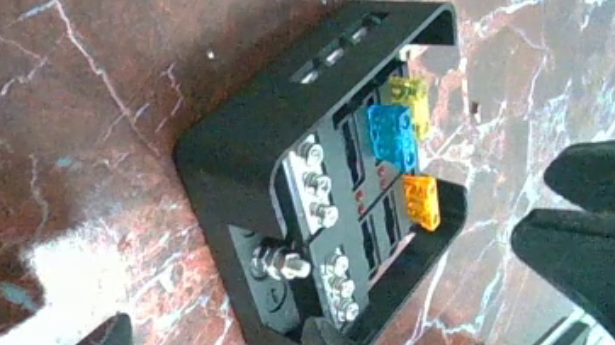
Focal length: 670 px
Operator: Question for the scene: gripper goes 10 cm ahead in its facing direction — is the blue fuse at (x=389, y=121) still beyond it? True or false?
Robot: False
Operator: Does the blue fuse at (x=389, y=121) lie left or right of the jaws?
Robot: Right
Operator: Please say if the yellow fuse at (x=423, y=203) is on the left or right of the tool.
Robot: Right
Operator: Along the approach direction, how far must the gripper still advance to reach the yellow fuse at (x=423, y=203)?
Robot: 6.2 cm
